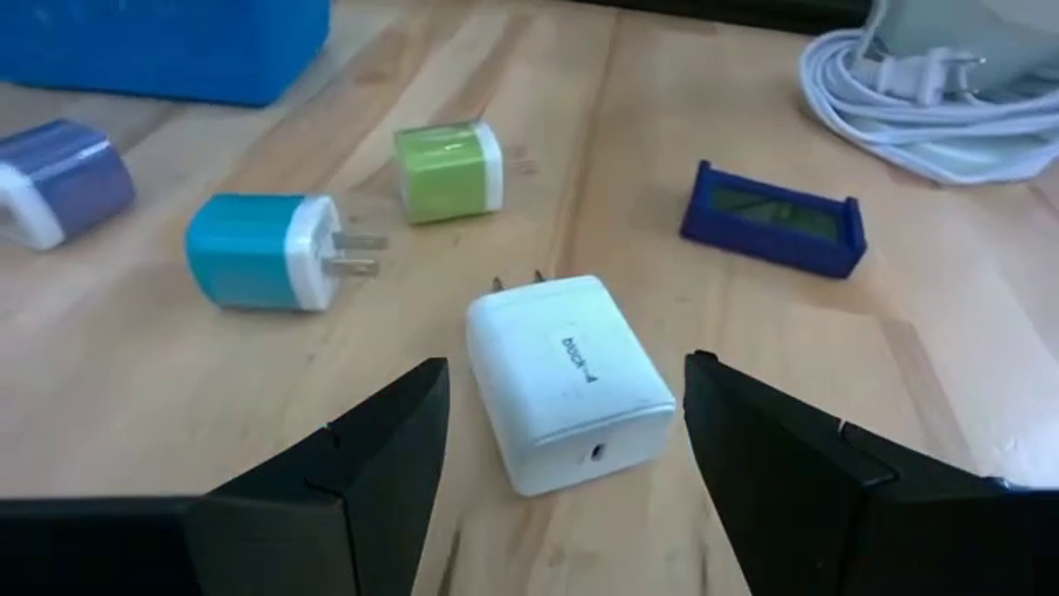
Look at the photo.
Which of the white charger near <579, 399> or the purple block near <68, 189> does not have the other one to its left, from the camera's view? the purple block
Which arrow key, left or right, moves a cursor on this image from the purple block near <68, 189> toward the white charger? right
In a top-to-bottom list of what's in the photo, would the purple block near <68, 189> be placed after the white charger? no
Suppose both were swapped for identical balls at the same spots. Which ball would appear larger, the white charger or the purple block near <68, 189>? the white charger
